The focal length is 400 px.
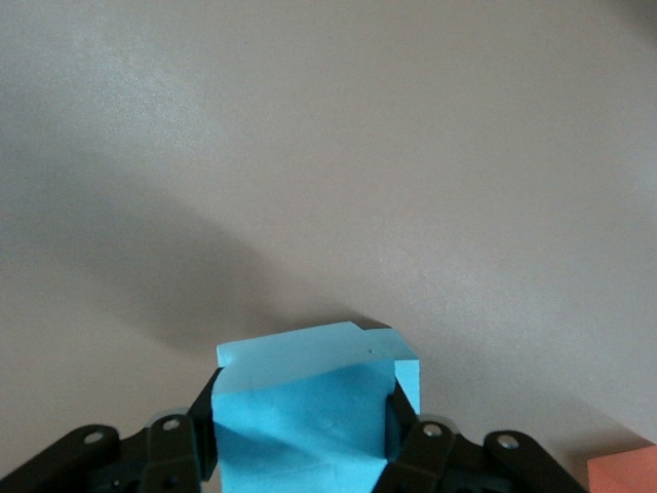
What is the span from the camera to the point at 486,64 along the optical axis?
275 mm

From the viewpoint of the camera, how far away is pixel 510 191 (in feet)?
0.939

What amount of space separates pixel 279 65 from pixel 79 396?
25.9 cm

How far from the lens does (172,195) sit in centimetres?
26.0

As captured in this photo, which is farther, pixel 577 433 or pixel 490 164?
pixel 577 433

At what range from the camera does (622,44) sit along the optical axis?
0.933ft

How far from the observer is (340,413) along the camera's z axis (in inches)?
4.97

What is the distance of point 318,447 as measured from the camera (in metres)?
0.126

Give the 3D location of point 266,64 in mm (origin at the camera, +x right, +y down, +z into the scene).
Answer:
(-43, -122, 258)

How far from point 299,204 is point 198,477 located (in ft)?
0.656

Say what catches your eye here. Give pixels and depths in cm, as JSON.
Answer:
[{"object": "light blue block", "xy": [307, 411], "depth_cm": 12.4}]

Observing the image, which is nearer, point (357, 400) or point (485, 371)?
point (357, 400)

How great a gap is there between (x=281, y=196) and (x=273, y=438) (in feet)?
0.571

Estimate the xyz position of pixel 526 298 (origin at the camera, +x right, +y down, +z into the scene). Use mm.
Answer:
(145, 35, 296)

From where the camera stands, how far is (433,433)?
4.39 inches

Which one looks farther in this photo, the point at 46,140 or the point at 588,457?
the point at 588,457

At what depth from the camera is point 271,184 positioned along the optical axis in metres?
0.266

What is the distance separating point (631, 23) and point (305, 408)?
1.137 feet
